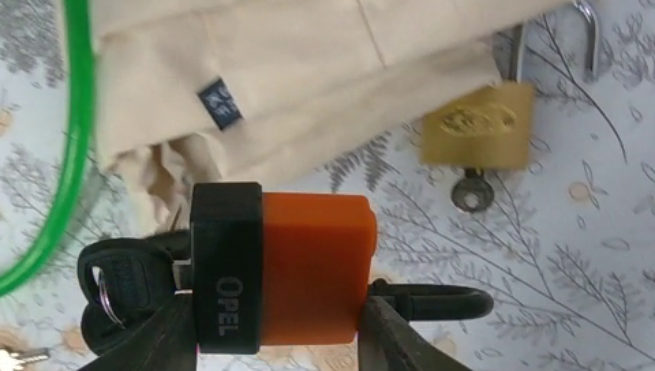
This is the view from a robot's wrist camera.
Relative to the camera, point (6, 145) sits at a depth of 33.4 centimeters.
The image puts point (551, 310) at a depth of 28.3 centimeters.
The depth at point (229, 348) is 14.1 centimeters.
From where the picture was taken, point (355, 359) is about 29.8 centimeters away.
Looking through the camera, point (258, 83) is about 26.8 centimeters away.
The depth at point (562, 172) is 28.4 centimeters.
